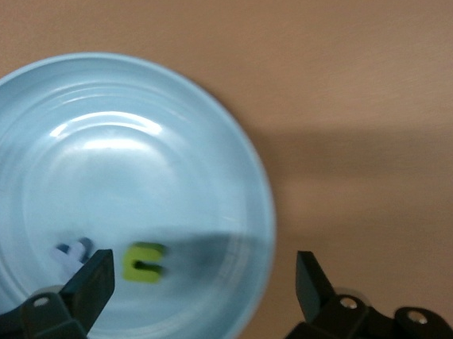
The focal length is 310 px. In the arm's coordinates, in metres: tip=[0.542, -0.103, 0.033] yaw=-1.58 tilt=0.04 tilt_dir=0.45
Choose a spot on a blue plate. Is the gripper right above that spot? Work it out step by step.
Blue plate: pixel (102, 148)
Spot straight below the gripper: (209, 246)
Gap right in the picture ≈ -0.067 m
Gap up in the picture ≈ 0.064 m
Picture right, in the arm's axes = (cos(yaw), sin(yaw)) = (cos(-1.58), sin(-1.58)) = (-0.009, -1.000)
Picture up, in the arm's axes = (-sin(yaw), cos(yaw)) = (1.000, -0.009)
Move = gap right × picture right + gap up × picture up = -0.067 × (-0.009, -1.000) + 0.064 × (1.000, -0.009) = (0.065, 0.066) m
Goal = tip + move = (0.542, -0.103) + (0.065, 0.066) = (0.607, -0.037) m
Distance to move = √(0.065² + 0.066²) = 0.093 m
Lined up (within 0.02 m)? 0.093 ≥ 0.02, so no
